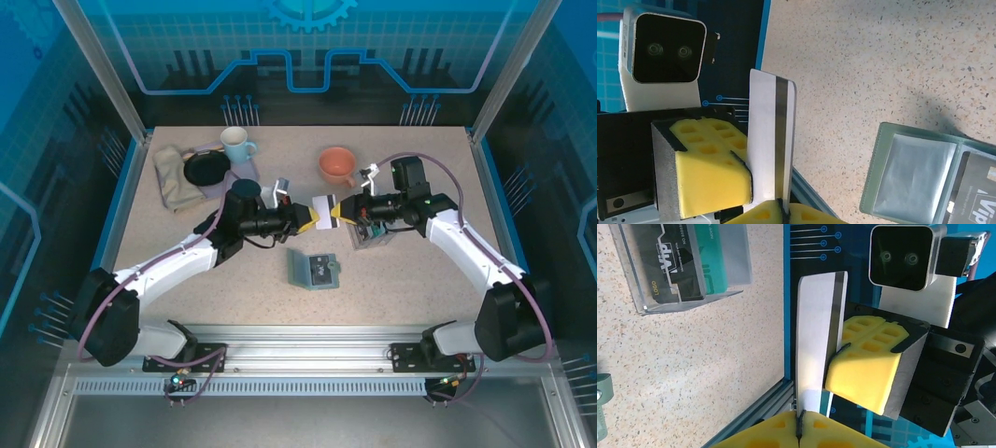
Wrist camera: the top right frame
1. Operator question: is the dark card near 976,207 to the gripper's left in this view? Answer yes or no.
no
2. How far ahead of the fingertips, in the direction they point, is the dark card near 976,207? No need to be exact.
4 inches
